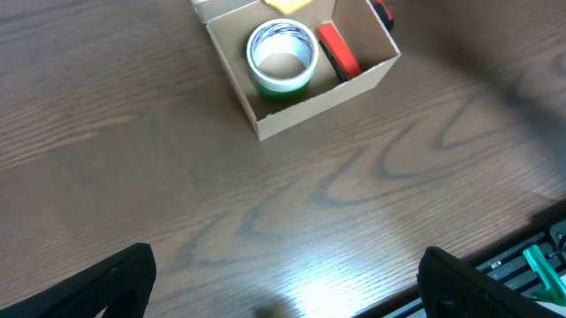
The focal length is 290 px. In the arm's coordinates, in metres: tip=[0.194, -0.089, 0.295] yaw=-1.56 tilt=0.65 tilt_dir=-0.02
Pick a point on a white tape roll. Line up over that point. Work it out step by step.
White tape roll: pixel (281, 35)
Where the gripper would land: (277, 225)
Error right in the picture ≈ 0.002 m
Error up in the picture ≈ 0.253 m
Picture right, in the arm's axes = (cos(yaw), sin(yaw)) = (cos(-1.56), sin(-1.56)) = (0.011, -1.000)
Picture up, in the arm's axes = (-sin(yaw), cos(yaw)) = (1.000, 0.011)
Move = error right × picture right + error up × picture up = 0.002 × (0.011, -1.000) + 0.253 × (1.000, 0.011) = (0.253, 0.001) m
Goal = tip + move = (0.194, -0.089) + (0.253, 0.001) = (0.447, -0.088) m
Distance to move = √(0.253² + 0.001²) = 0.253 m
Lined up before moving (within 0.02 m)? 0.253 ≥ 0.02, so no
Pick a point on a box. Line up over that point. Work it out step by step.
Box: pixel (231, 17)
Where the gripper would land: (277, 225)
Error right in the picture ≈ -0.060 m
Error up in the picture ≈ 0.250 m
Picture right, in the arm's axes = (cos(yaw), sin(yaw)) = (cos(-1.56), sin(-1.56)) = (0.011, -1.000)
Picture up, in the arm's axes = (-sin(yaw), cos(yaw)) = (1.000, 0.011)
Move = error right × picture right + error up × picture up = -0.060 × (0.011, -1.000) + 0.250 × (1.000, 0.011) = (0.249, 0.063) m
Goal = tip + move = (0.194, -0.089) + (0.249, 0.063) = (0.443, -0.026) m
Distance to move = √(0.249² + 0.063²) = 0.257 m
Lined up before moving (within 0.02 m)? 0.257 ≥ 0.02, so no
